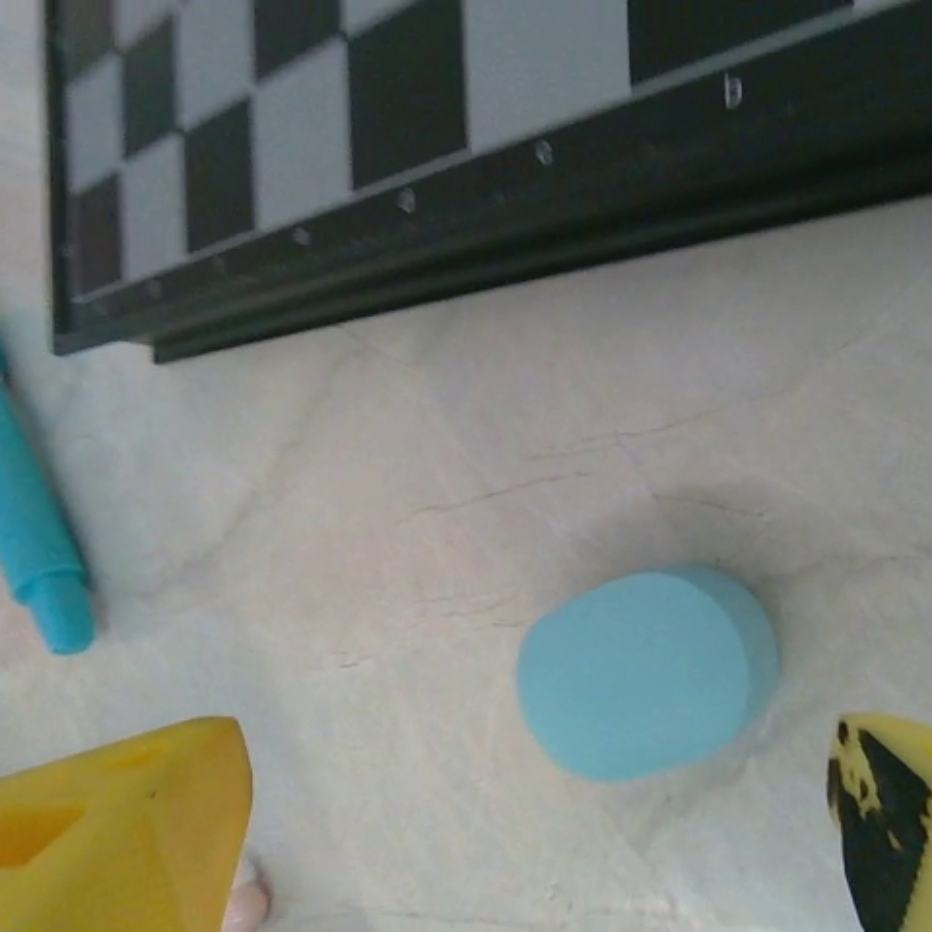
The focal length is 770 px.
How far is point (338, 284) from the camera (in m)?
0.232
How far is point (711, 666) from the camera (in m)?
0.151
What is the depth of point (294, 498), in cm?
27.2
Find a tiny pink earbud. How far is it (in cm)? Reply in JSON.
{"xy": [247, 899], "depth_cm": 28.3}
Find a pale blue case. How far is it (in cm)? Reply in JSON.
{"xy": [647, 670], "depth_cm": 15.9}
